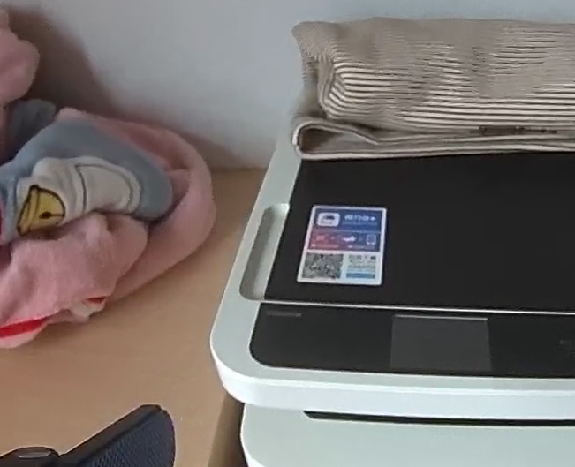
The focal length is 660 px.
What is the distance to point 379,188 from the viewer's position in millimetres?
498

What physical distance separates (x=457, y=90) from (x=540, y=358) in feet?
0.80

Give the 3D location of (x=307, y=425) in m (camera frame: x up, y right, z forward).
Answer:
(-0.112, 0.010, 0.373)

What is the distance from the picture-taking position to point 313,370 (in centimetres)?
36.7

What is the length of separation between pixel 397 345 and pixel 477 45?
27.2 centimetres

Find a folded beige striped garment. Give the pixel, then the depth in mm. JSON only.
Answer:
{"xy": [500, 90], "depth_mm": 494}

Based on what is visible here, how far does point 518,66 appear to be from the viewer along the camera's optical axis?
49.0cm

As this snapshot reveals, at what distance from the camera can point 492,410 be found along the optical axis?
0.34 meters

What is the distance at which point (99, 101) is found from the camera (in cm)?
69.7

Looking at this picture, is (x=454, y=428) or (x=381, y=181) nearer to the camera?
(x=454, y=428)

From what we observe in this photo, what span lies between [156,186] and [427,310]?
27.9 centimetres

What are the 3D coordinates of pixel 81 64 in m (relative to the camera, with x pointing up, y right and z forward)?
(0.181, -0.226, 0.673)

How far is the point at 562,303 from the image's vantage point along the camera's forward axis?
372mm

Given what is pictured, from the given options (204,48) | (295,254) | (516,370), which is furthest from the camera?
(204,48)

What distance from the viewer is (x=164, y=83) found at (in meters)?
0.67

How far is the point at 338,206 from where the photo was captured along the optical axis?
48.7 cm

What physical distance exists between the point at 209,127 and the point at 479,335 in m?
0.42

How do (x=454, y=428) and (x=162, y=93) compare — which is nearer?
(x=454, y=428)
